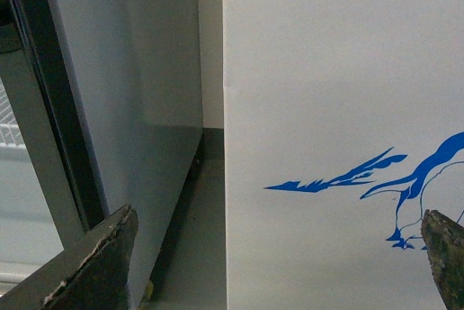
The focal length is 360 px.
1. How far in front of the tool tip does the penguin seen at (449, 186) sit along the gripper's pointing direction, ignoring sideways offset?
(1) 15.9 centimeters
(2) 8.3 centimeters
1
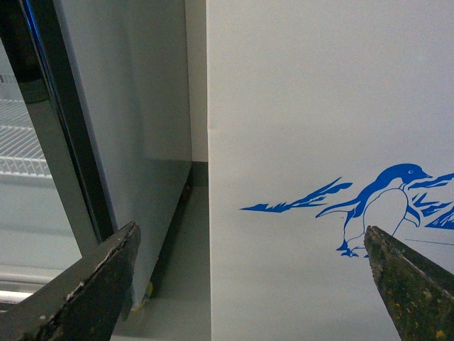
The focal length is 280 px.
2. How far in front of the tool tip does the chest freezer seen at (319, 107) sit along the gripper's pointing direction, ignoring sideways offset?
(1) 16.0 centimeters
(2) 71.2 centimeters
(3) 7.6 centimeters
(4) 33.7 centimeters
1
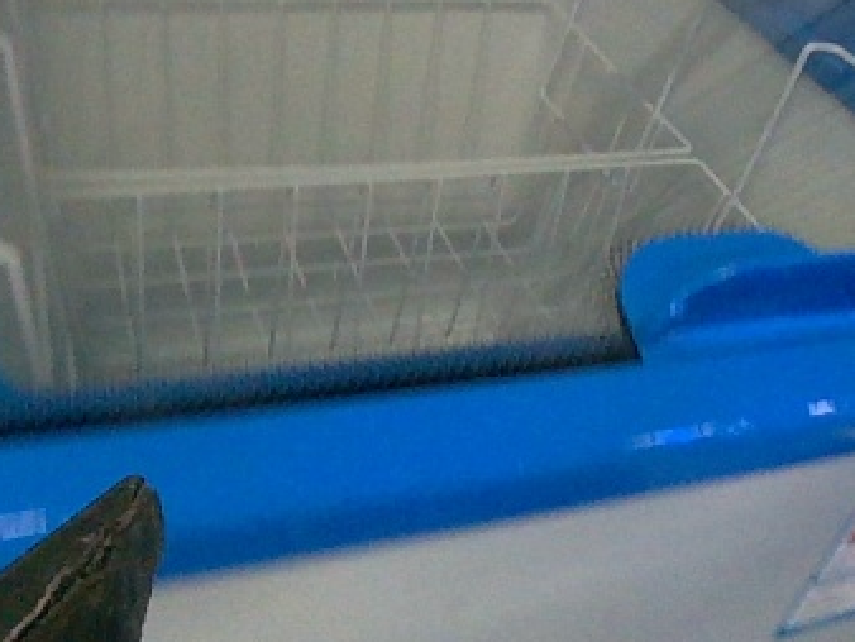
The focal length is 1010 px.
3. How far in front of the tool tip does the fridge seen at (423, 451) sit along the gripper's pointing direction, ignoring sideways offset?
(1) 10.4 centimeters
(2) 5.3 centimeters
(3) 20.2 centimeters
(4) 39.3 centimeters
1
